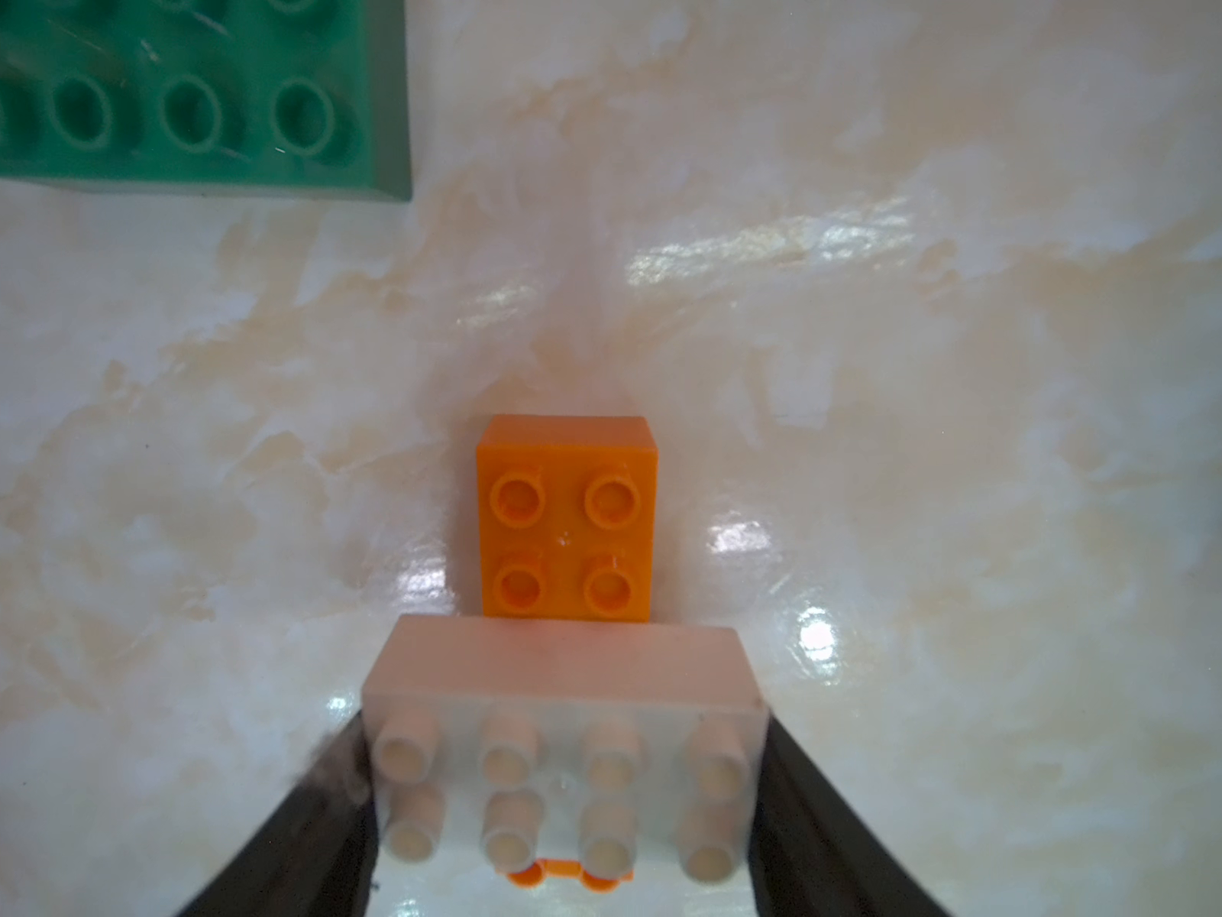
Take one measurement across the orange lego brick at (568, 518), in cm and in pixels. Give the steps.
Real size ≈ 2.7 cm
Endpoints: (479, 517), (653, 519)
Size in pixels = √((653 - 479)² + (519 - 517)²) = 174 px
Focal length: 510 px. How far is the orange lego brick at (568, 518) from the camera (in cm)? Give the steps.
Depth = focal length · real size / size in pixels = 510 · 2.7 / 174 = 7.9 cm
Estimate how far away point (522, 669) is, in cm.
7.6
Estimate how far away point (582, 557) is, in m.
0.083
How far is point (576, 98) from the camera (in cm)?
8.6
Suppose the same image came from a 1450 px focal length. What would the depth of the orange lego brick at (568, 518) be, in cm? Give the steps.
Depth = focal length · real size / size in pixels = 1450 · 2.7 / 174 = 22.5 cm
